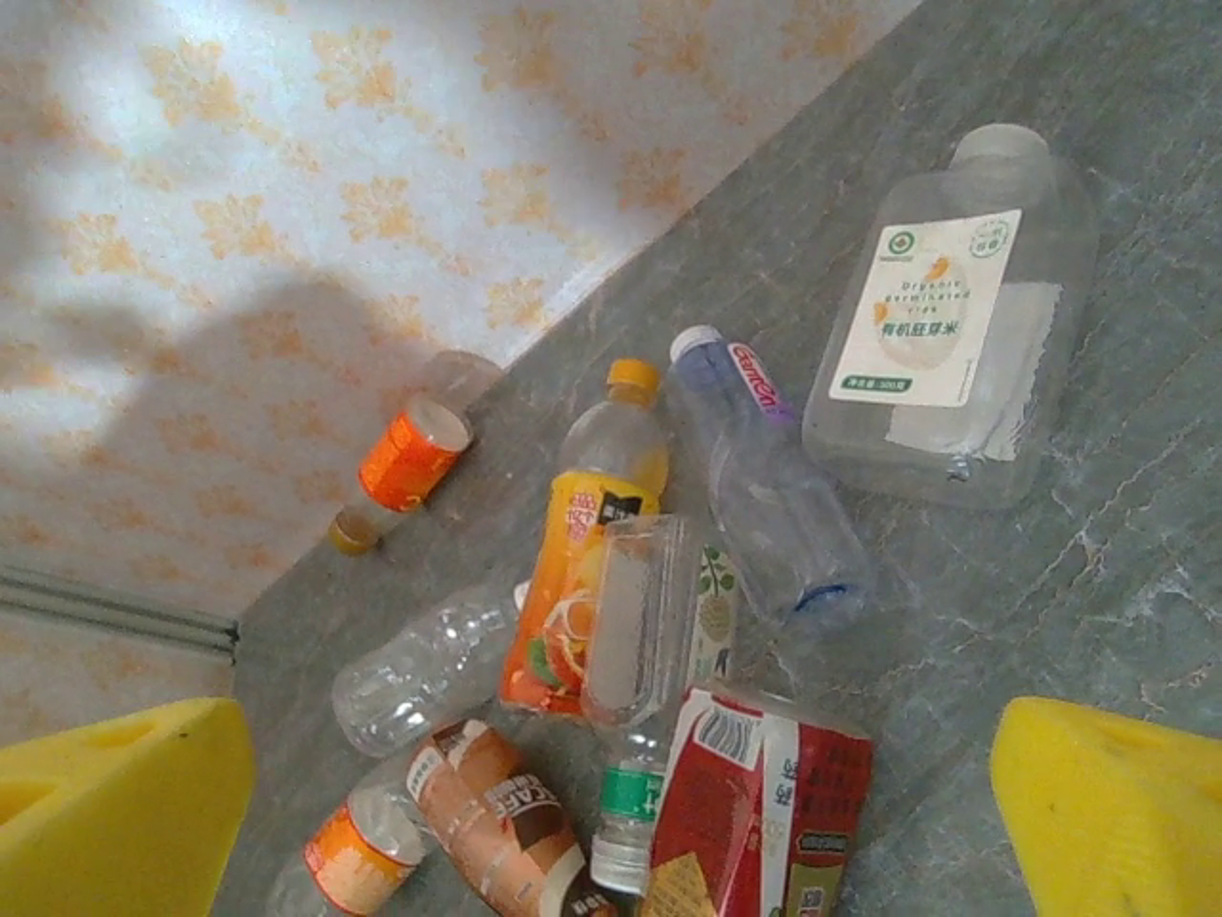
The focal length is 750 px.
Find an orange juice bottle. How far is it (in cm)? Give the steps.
Location: (613, 453)
Opposite edges: (549, 710), (640, 361)
Span in the image = √((640 − 549)² + (710 − 361)²) = 361 px
True span ≈ 20.1 cm
Distance from the camera = focal length × true span ÷ span in the image = 750 × 20.1 ÷ 361 = 41.8 cm
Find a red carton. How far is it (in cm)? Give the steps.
Location: (766, 788)
Opposite edges: (664, 796), (853, 834)
Span in the image = √((853 − 664)² + (834 − 796)²) = 193 px
True span ≈ 7.2 cm
Distance from the camera = focal length × true span ÷ span in the image = 750 × 7.2 ÷ 193 = 28.0 cm
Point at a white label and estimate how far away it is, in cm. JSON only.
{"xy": [913, 342], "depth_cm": 30.4}
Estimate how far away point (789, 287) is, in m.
0.437
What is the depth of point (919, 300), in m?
0.310
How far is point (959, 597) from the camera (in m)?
0.304
